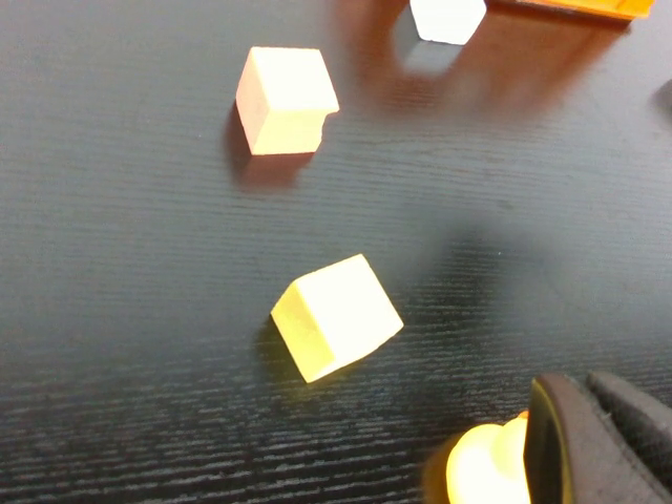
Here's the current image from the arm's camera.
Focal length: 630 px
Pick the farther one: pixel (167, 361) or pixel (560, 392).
Pixel (167, 361) is more distant.
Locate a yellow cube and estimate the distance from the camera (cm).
(336, 316), 26 cm
